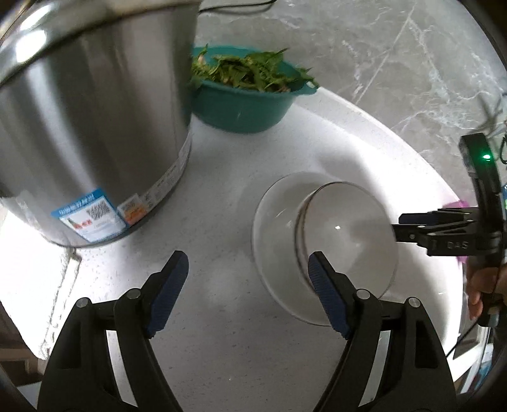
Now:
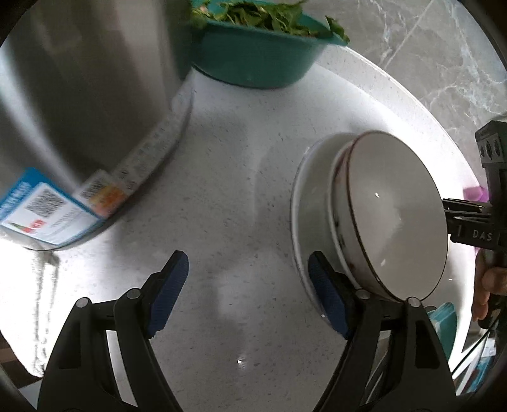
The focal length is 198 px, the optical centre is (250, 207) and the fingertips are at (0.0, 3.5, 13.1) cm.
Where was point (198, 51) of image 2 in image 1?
[196, 102]
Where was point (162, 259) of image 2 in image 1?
[165, 263]
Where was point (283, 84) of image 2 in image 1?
[262, 129]
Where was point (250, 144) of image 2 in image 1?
[234, 178]
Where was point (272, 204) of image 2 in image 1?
[250, 225]
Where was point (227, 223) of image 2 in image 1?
[215, 238]
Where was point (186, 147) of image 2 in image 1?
[186, 180]
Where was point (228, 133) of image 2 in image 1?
[217, 169]
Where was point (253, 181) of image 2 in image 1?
[236, 207]
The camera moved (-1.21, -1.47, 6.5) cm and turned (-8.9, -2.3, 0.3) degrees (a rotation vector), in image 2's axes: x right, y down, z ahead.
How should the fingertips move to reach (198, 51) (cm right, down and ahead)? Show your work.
In image 1: (196, 102)
Lens distortion: too large to triangulate
Depth by eye ~ 18.5 cm
Right of the camera ~ -6.5 cm
Down from the camera ~ -19.7 cm
From the fingertips = (right, down, depth) - fingertips = (-6.5, -19.7, 18.5) - (0.0, 3.5, 13.1) = (-6.5, -23.2, 5.4) cm
Would closing now pinch that exact spot? no
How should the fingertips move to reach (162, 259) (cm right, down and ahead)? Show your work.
In image 1: (165, 263)
Lens distortion: significant, but it mostly cancels in the depth
With the camera's turn undone = (165, 263) rotated by (8.9, 2.3, -0.3) degrees = (177, 231)
Parallax in y = 231 - 259 = -28 px
Pixels from centre = 231 - 207 = 24 px
Depth = (focal length * move down - pixels from centre * move ahead) / parallax = (198 * (-1.47) - 24 * 6.5) / (-28) = (-291.06 - 156) / (-28) = -447.06 / (-28) = 16.0 cm
Right of the camera ~ -7.9 cm
Down from the camera ~ 4.7 cm
From the fingertips = (right, down, depth) - fingertips = (-7.9, 4.7, 16.0) - (0.0, 3.5, 13.1) = (-7.9, 1.2, 2.9) cm
Would closing now pinch that exact spot? no
